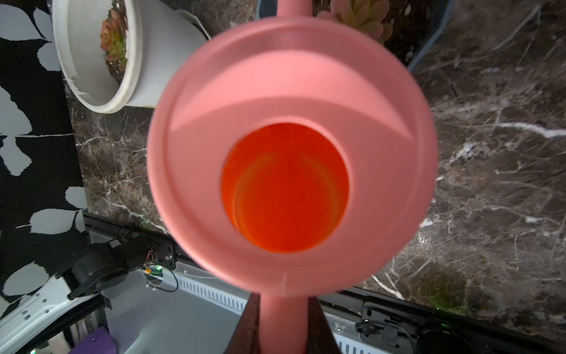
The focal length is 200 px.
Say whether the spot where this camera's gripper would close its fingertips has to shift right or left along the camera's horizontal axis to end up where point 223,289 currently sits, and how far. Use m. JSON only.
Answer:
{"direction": "left", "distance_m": 0.120}

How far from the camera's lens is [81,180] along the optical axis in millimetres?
589

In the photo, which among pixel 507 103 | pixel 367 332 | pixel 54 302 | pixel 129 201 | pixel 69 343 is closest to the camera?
pixel 507 103

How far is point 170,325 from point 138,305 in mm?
133

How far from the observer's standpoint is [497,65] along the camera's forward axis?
204mm

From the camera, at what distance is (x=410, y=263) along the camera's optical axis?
0.272 meters

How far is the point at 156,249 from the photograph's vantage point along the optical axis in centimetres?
49.1

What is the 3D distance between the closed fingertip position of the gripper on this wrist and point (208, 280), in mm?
406

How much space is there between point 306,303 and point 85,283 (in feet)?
1.655

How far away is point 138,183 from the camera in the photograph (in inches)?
19.46

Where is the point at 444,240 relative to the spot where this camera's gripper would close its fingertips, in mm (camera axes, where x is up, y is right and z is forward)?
(-18, 208, 156)

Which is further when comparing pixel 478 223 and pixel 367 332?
pixel 367 332

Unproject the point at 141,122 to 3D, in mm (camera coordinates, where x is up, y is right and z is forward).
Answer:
(125, -312, 445)

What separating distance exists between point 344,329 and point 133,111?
590 millimetres

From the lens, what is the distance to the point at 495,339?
23.3 cm

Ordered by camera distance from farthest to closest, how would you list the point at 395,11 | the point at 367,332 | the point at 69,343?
the point at 69,343 → the point at 367,332 → the point at 395,11

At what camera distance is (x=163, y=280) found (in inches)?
19.97

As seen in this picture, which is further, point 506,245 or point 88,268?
point 88,268

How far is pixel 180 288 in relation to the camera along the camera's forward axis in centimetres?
48.6

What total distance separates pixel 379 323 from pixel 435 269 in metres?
0.110

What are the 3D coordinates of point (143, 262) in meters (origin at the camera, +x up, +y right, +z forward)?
(-0.181, -0.331, 0.479)

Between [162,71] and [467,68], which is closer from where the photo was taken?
[467,68]

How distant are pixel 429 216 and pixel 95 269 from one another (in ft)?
1.879

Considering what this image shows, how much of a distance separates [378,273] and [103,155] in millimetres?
690

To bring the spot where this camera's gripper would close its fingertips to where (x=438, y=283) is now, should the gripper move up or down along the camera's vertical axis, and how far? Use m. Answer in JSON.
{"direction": "down", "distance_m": 0.075}

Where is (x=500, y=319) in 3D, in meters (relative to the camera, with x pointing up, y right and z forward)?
(-0.155, 0.269, 0.240)

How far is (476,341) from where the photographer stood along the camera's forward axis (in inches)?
9.20
